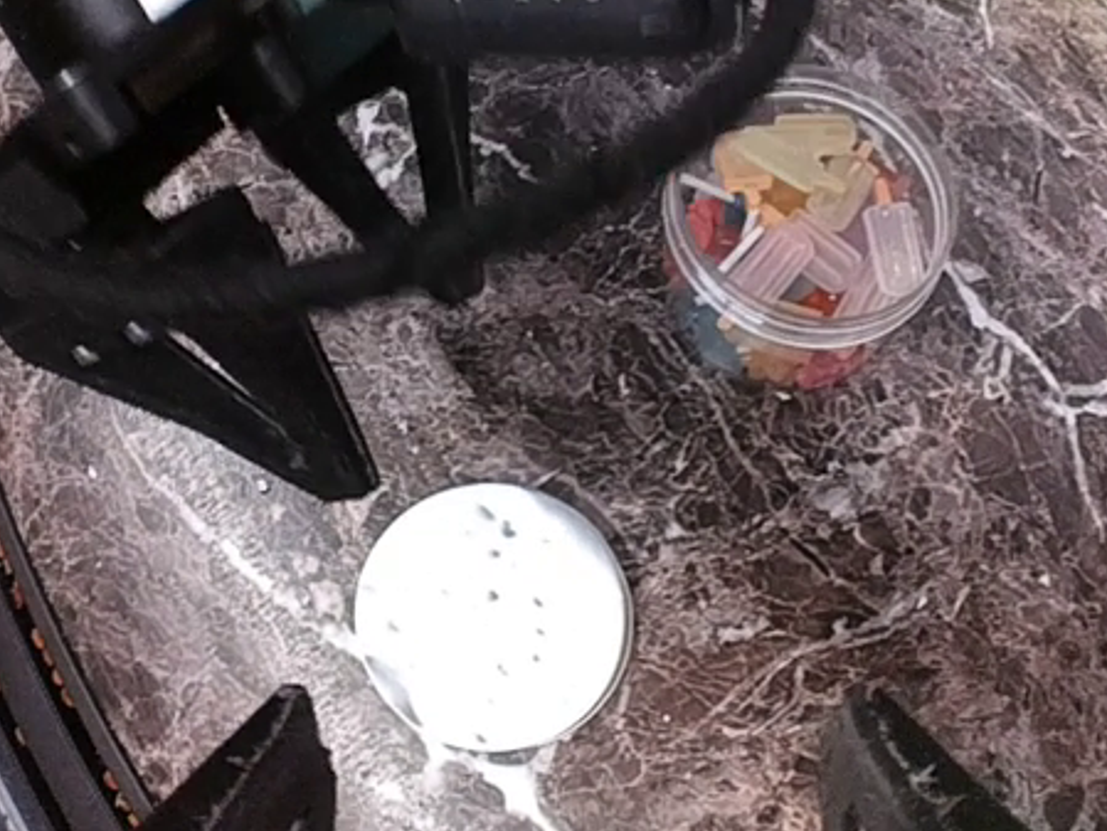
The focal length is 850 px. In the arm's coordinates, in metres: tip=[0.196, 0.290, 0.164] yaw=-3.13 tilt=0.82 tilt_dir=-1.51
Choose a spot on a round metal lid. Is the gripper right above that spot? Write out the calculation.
Round metal lid: pixel (489, 593)
Spot straight below the gripper: (601, 668)
Error right in the image ≈ -0.034 m
Error up in the image ≈ 0.021 m
Image right, in the arm's axes = (cos(yaw), sin(yaw)) = (cos(-3.13), sin(-3.13)) = (-1.000, -0.012)
Image up, in the arm's axes = (-sin(yaw), cos(yaw)) = (0.012, -1.000)
Move = error right * image right + error up * image up = -0.034 * (-1.000, -0.012) + 0.021 * (0.012, -1.000) = (0.034, -0.021) m
New position = tip + move = (0.196, 0.290) + (0.034, -0.021) = (0.230, 0.269) m
Distance to move = sqrt(0.034^2 + (-0.021)^2) = 0.040 m
Lined up (within 0.02 m)? 0.040 >= 0.02, so no
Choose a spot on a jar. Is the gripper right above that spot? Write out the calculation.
Jar: pixel (807, 230)
Spot straight below the gripper: (601, 668)
Error right in the image ≈ 0.060 m
Error up in the image ≈ 0.119 m
Image right, in the arm's axes = (cos(yaw), sin(yaw)) = (cos(-3.13), sin(-3.13)) = (-1.000, -0.012)
Image up, in the arm's axes = (-sin(yaw), cos(yaw)) = (0.012, -1.000)
Move = error right * image right + error up * image up = 0.060 * (-1.000, -0.012) + 0.119 * (0.012, -1.000) = (-0.059, -0.120) m
New position = tip + move = (0.196, 0.290) + (-0.059, -0.120) = (0.137, 0.170) m
Distance to move = sqrt((-0.059)^2 + (-0.120)^2) = 0.134 m
Lined up (within 0.02 m)? 0.134 >= 0.02, so no
